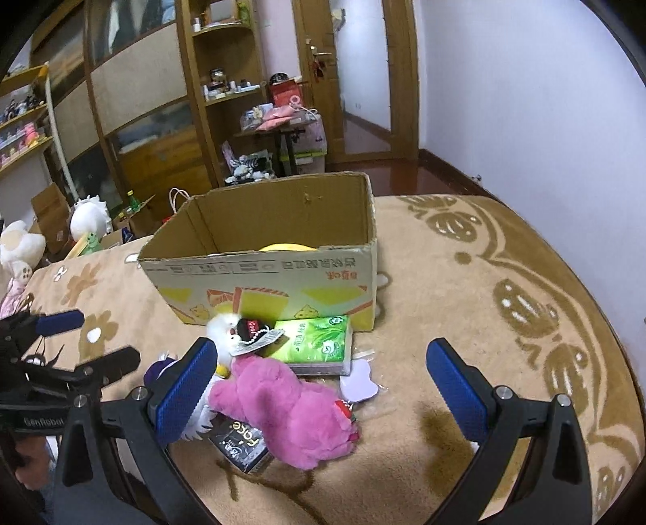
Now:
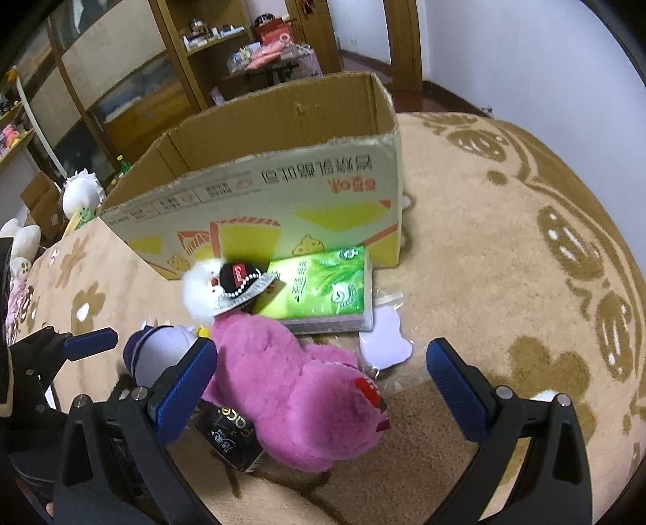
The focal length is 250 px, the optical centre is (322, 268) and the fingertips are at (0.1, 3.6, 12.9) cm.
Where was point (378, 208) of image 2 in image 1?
[358, 290]
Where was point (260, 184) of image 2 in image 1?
[279, 268]
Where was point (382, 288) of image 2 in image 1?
[359, 346]
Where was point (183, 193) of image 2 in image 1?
[221, 264]
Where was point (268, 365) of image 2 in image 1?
[277, 389]
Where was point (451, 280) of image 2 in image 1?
[412, 342]
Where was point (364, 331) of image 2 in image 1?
[343, 375]
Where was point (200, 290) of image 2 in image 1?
[221, 336]
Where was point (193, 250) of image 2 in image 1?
[216, 304]
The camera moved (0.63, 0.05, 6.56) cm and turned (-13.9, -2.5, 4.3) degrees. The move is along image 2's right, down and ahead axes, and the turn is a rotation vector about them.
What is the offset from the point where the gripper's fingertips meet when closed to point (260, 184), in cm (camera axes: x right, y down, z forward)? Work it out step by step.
Match in image 1: (279, 268)
Lens distortion: too large to triangulate
Estimated depth ≈ 12.6 cm
Right of the camera ≈ -3.3 cm
Down from the camera ≈ -4.5 cm
From the fingertips = (right, down, depth) − fingertips = (-3.3, -4.5, 12.6) − (0.1, 3.6, 12.9) = (-3.4, -8.1, -0.3) cm
Between the fingers? no
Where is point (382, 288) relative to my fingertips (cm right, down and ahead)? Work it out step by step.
Match in image 1: (359, 346)
Lens distortion: small
Corrected for the turn = (359, 346) rotated by (13.9, 2.5, -4.3) degrees = (372, 280)
Disparity in x = 372 − 382 = -10 px
Pixels from centre = 372 − 322 = 50 px
Depth = (focal length × move right − pixels from centre × move ahead) / disparity = (250 × 0.63 − 50 × 6.56) / (-10) = (157.5 − 328) / (-10) = -170.5 / (-10) = 17.1 cm
Right of the camera = (x − centre x) × depth / focal length = (382 − 322) × 17.1 / 250 = 4.1 cm
Down from the camera = (y − centre y) × depth / focal length = (288 − 268) × 17.1 / 250 = 1.4 cm
From the fingertips = (right, down, depth) − fingertips = (4.1, 1.4, 17.1) − (0.1, 3.6, 12.9) = (4.0, -2.2, 4.2) cm
Between the fingers? no
